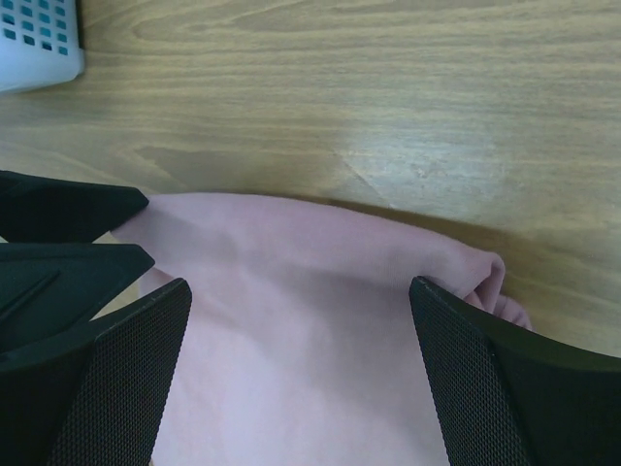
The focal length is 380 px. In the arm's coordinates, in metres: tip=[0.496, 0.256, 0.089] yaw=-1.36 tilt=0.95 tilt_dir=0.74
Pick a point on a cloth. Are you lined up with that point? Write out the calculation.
Cloth: at (301, 368)
Spot straight below the gripper: (337, 272)
Error right in the image ≈ -0.027 m
Error up in the image ≈ -0.055 m
Image right, in the arm's axes = (cos(yaw), sin(yaw)) = (cos(-1.36), sin(-1.36)) = (0.209, -0.978)
Image up, in the arm's axes = (-sin(yaw), cos(yaw)) = (0.978, 0.209)
Move = error right · image right + error up · image up = -0.027 · (0.209, -0.978) + (-0.055) · (0.978, 0.209) = (-0.059, 0.015) m
New position = tip + move = (0.496, 0.256) + (-0.059, 0.015) = (0.437, 0.271) m
Distance to move = √((-0.059)² + 0.015²) = 0.061 m
Lined up (within 0.02 m)? 0.061 ≥ 0.02, so no
